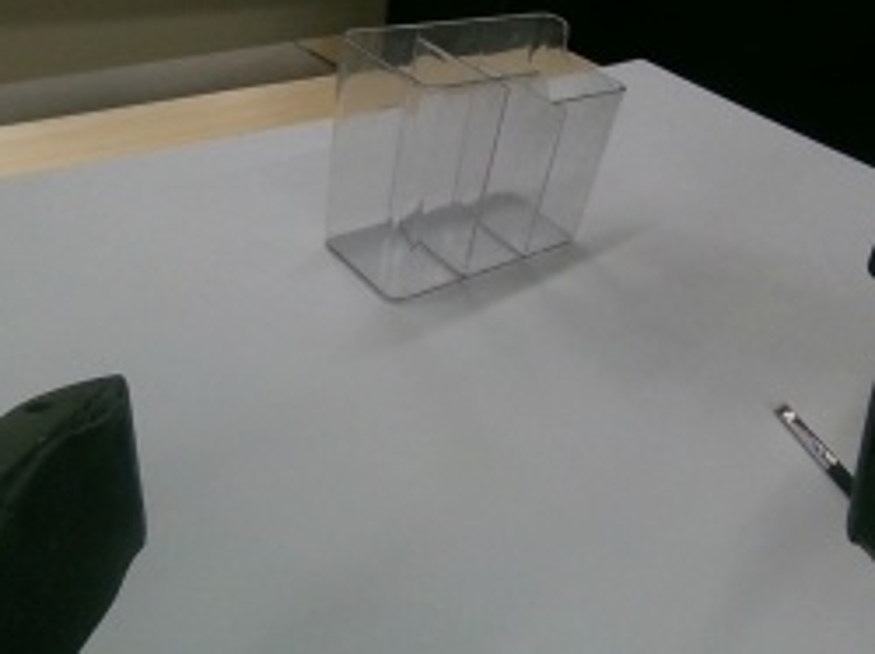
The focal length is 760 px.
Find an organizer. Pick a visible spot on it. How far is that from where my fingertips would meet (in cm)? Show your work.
Where the fingertips would meet: pixel (485, 404), depth ≈ 11.4 cm
Organizer: pixel (467, 152), depth ≈ 30.7 cm
Ahead = object depth - fingertip depth = 30.7 - 11.4 = 19.3 cm
Right of the fingertips ≈ 0.9 cm
Down from the fingertips ≈ -8.9 cm
Distance = sqrt(ahead^2 + right^2 + down^2) = sqrt(19.3^2 + 0.9^2 + (-8.9)^2) = 21.3 cm
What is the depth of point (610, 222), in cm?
42.9
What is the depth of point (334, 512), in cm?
24.8
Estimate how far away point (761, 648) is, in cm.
23.5
